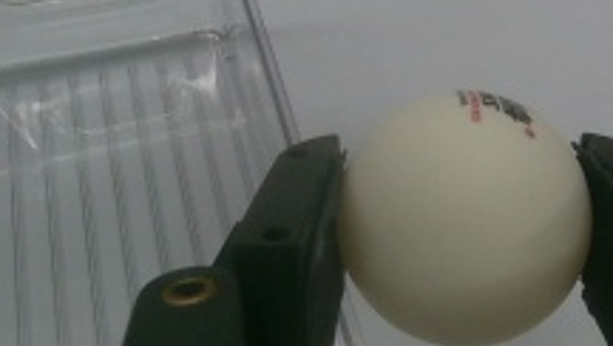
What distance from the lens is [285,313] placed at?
0.07 metres

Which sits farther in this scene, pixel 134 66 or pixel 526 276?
pixel 134 66

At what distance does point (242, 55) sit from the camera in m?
0.24

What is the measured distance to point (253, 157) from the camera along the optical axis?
0.22 metres

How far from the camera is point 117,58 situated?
235 millimetres

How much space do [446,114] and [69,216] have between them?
0.16m

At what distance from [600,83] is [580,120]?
22 millimetres

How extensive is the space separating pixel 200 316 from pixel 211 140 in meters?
0.16

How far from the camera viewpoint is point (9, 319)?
0.19m

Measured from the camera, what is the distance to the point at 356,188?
84mm

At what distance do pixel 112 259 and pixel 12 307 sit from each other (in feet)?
0.10

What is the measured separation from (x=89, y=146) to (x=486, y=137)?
0.17m

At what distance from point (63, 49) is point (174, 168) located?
0.07 meters

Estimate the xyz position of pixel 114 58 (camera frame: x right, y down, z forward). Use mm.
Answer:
(-69, -42, 235)

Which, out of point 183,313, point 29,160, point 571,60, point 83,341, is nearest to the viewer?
point 183,313

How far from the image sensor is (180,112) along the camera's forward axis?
0.22 m

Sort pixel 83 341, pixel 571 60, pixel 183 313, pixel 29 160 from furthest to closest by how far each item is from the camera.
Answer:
pixel 571 60 → pixel 29 160 → pixel 83 341 → pixel 183 313

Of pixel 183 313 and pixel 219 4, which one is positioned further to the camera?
pixel 219 4

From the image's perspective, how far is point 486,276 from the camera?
0.236ft

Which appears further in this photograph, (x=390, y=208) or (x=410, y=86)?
(x=410, y=86)

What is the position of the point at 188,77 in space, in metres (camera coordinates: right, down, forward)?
(-0.042, -0.035, 0.232)

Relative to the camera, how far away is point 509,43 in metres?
0.24

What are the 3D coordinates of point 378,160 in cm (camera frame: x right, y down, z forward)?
(0.9, -0.2, 7.9)
